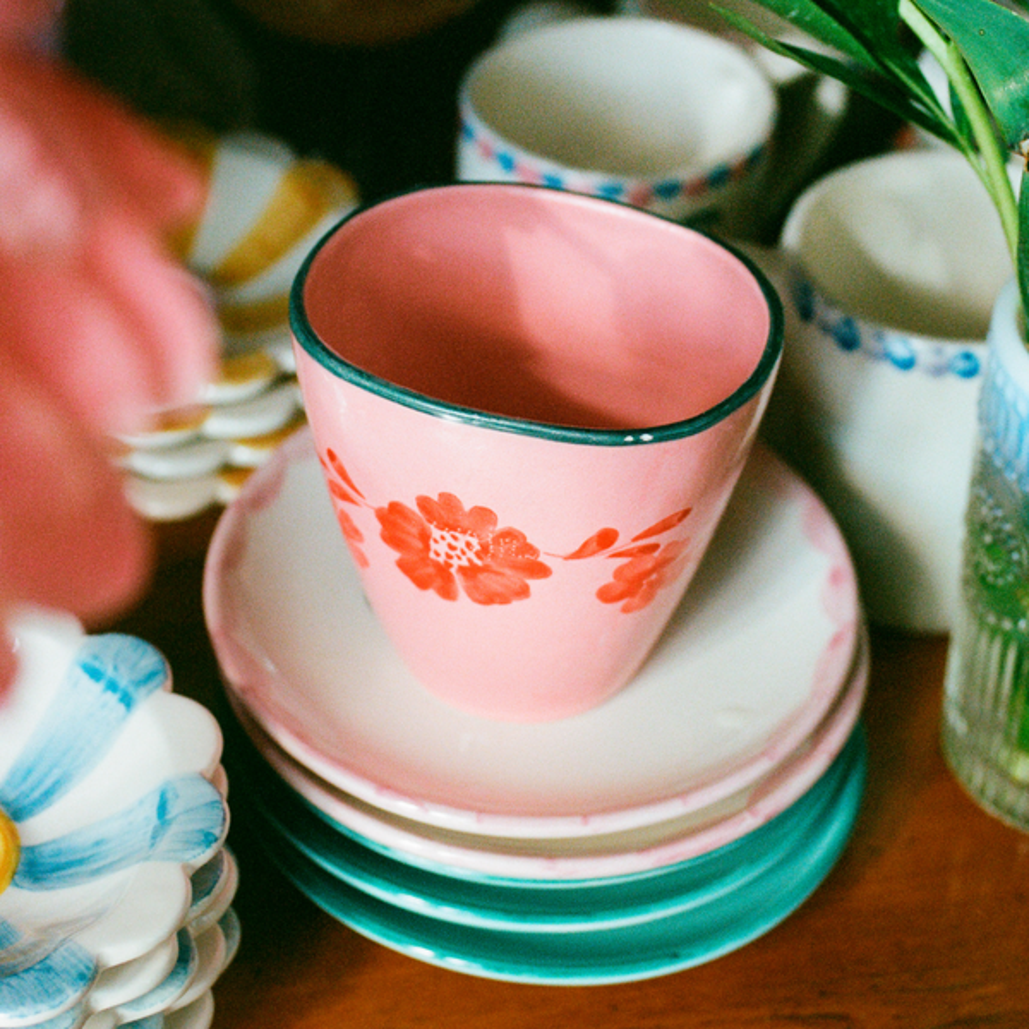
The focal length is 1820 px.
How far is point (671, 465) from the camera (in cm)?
29.3
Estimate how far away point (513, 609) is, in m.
0.313
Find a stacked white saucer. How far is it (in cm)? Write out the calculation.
Position in the image: (565, 793)
Opposite edges: (235, 726), (863, 772)
Apparent span = √((863 - 235)² + (772 - 726)²) = 630 px
True span ≈ 11.2 cm
Depth = focal length · true span / apparent span = 1820 · 11.2 / 630 = 32.4 cm
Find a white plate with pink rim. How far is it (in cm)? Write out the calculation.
Position in the image: (534, 770)
Opposite edges: (220, 662), (842, 678)
Apparent span = √((842 - 220)² + (678 - 662)²) = 622 px
True span ≈ 11.5 cm
Depth = focal length · true span / apparent span = 1820 · 11.5 / 622 = 33.6 cm
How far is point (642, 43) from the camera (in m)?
0.443
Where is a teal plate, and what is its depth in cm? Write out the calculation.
Position in the image: (544, 894)
Opposite edges: (266, 832), (791, 858)
Apparent span = √((791 - 266)² + (858 - 832)²) = 526 px
True span ≈ 9.1 cm
Depth = focal length · true span / apparent span = 1820 · 9.1 / 526 = 31.5 cm
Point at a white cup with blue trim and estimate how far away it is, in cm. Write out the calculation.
Position in the image: (890, 366)
Opposite edges: (890, 153), (894, 626)
Apparent span = √((894 - 890)² + (626 - 153)²) = 473 px
True span ≈ 9.9 cm
Depth = focal length · true span / apparent span = 1820 · 9.9 / 473 = 38.1 cm
